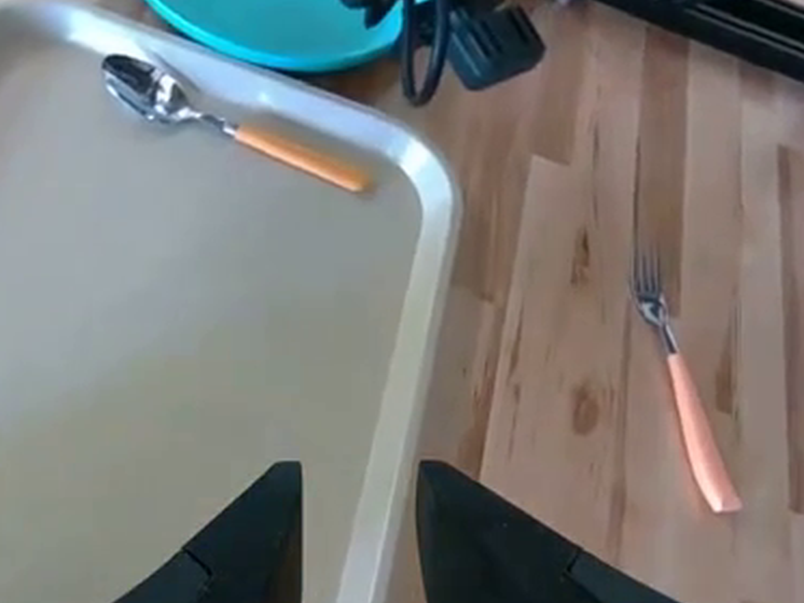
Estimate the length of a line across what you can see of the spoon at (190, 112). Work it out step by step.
Actual size ≈ 17.7 cm
Endpoints: (102, 68), (343, 188)
Size in the image = √((343 − 102)² + (188 − 68)²) = 269 px
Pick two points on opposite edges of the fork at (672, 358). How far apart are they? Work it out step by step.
Actual size ≈ 19.9 cm
Endpoints: (636, 251), (724, 510)
Size in the image = √((724 − 636)² + (510 − 251)²) = 274 px
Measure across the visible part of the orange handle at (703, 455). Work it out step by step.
Actual size ≈ 10.5 cm
Endpoints: (668, 365), (726, 511)
Size in the image = √((726 − 668)² + (511 − 365)²) = 157 px
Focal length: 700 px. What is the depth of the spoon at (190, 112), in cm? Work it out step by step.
Depth = focal length × actual size ÷ size in the image = 700 × 17.7 ÷ 269 = 46.1 cm
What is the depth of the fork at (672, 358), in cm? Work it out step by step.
Depth = focal length × actual size ÷ size in the image = 700 × 19.9 ÷ 274 = 50.8 cm
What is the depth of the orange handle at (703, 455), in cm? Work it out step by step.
Depth = focal length × actual size ÷ size in the image = 700 × 10.5 ÷ 157 = 46.8 cm
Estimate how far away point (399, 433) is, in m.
0.415
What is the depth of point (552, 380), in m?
0.470
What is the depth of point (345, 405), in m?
0.427
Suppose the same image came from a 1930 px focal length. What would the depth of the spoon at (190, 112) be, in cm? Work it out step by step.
Depth = focal length × actual size ÷ size in the image = 1930 × 17.7 ÷ 269 = 127.0 cm
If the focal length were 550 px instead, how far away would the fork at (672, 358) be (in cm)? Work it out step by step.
Depth = focal length × actual size ÷ size in the image = 550 × 19.9 ÷ 274 = 39.9 cm
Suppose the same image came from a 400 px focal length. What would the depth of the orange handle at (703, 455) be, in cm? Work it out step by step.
Depth = focal length × actual size ÷ size in the image = 400 × 10.5 ÷ 157 = 26.8 cm
